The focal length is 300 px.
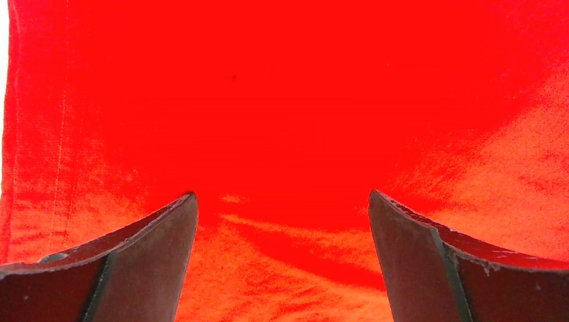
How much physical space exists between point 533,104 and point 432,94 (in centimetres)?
5.4

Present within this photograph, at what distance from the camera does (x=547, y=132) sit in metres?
0.15

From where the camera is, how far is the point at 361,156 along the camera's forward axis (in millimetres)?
149

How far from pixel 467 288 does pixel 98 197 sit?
15.5cm

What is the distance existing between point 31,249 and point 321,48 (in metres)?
0.18

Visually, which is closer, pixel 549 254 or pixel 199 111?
pixel 199 111

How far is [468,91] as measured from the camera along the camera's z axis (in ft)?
0.45

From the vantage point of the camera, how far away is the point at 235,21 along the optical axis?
0.380 ft

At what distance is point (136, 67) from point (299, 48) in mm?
67

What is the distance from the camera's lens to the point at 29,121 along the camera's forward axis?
0.410 feet

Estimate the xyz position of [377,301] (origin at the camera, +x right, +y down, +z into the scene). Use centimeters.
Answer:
(6.3, 9.6, 19.9)

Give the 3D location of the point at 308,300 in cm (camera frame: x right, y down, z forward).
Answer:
(1.6, 9.2, 19.2)

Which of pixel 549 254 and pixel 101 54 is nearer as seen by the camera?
pixel 101 54

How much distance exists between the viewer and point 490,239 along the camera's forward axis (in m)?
0.18

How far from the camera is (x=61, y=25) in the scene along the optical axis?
0.11 m

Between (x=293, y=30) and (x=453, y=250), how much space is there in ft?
0.32

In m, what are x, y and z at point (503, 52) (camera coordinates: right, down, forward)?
(0.099, -0.049, 0.131)

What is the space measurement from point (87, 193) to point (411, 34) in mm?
166

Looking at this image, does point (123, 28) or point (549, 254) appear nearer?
point (123, 28)

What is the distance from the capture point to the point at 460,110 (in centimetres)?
14.2

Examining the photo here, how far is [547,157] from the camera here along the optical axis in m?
0.16

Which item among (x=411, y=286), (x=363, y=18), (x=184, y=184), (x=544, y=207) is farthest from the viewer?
(x=544, y=207)

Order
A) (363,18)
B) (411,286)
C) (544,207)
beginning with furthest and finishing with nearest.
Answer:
(544,207) → (363,18) → (411,286)
